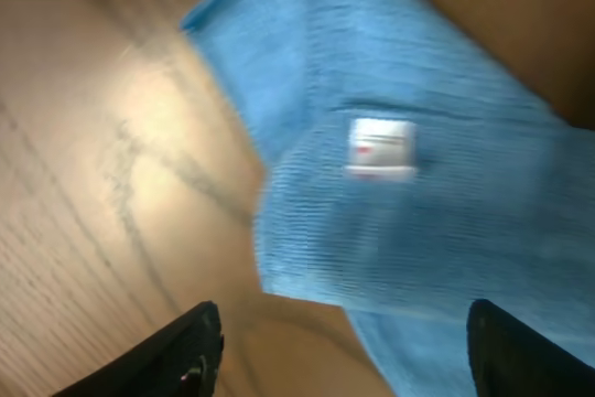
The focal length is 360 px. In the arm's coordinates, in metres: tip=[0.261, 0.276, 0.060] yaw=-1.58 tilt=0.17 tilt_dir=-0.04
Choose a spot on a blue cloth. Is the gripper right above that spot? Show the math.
Blue cloth: pixel (539, 220)
Where the gripper would land: (339, 253)
Error right in the image ≈ 0.079 m
Error up in the image ≈ 0.014 m
Image right, in the arm's axes = (cos(yaw), sin(yaw)) = (cos(-1.58), sin(-1.58)) = (-0.009, -1.000)
Image up, in the arm's axes = (-sin(yaw), cos(yaw)) = (1.000, -0.009)
Move = error right × image right + error up × image up = 0.079 × (-0.009, -1.000) + 0.014 × (1.000, -0.009) = (0.013, -0.079) m
Target = tip + move = (0.261, 0.276) + (0.013, -0.079) = (0.274, 0.197) m
Length of the move = √(0.013² + (-0.079)²) = 0.080 m
Lined up (within 0.02 m)? 0.080 ≥ 0.02, so no
